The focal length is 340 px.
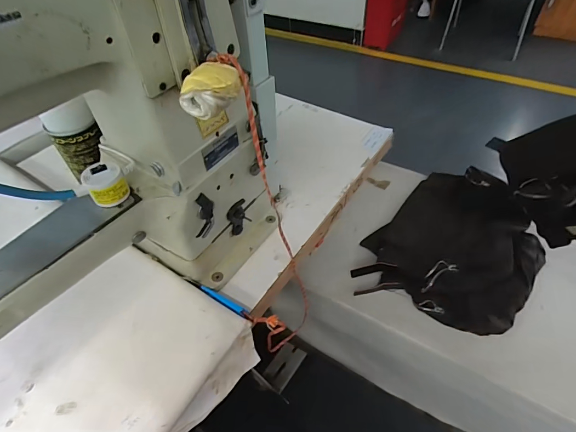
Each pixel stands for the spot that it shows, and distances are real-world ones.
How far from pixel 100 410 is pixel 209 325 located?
132 mm

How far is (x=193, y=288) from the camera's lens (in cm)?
42.9

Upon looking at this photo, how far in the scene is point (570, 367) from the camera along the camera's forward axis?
82.5cm

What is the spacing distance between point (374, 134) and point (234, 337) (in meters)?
0.479

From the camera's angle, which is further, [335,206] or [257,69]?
[335,206]

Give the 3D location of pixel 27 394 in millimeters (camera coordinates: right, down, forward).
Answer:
(-275, 189, 364)

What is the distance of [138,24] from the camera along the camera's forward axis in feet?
0.822

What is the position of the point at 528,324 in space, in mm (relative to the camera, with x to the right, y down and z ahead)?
(633, 285, 902)

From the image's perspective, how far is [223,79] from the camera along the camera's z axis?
0.862 feet

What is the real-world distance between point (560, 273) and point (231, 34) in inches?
36.92

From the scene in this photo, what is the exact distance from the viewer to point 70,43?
23.2 centimetres

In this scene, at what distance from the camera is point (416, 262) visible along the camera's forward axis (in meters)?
0.642

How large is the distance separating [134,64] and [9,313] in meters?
0.235

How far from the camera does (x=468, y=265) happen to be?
2.011ft

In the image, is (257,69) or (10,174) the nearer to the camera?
(257,69)

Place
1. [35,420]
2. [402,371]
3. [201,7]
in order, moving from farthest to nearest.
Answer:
[402,371] > [35,420] > [201,7]

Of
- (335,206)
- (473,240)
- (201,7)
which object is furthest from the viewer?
(473,240)

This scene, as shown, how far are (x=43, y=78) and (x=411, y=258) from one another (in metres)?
0.600

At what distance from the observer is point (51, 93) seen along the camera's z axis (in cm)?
24.9

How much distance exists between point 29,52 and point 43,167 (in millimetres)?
555

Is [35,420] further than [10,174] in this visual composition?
No

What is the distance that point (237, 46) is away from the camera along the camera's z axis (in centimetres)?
33.7

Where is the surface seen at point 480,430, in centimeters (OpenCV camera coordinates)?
(38.5, 42.9, 68.7)
